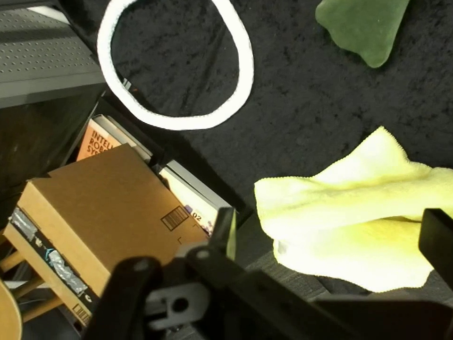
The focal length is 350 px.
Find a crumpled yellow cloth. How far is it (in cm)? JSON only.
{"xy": [375, 203], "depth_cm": 25.7}
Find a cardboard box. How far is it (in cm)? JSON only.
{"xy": [116, 203], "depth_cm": 75.7}
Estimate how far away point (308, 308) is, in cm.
8.3
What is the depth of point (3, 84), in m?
1.006
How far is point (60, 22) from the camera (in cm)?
134.5
